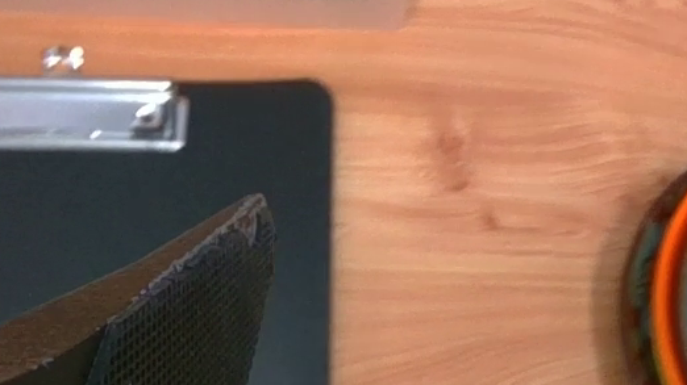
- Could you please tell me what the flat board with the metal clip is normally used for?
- It is normally used to hold sheets of paper in place and give a firm surface for writing on.
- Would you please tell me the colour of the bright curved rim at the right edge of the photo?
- Bright orange.
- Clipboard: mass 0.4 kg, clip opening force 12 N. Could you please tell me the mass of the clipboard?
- 0.4 kg.
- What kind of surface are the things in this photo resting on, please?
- They are resting on a flat surface with a light wood-grain look.
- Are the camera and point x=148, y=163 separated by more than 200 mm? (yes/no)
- Yes
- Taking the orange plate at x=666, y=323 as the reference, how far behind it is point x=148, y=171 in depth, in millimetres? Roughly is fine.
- 53 mm
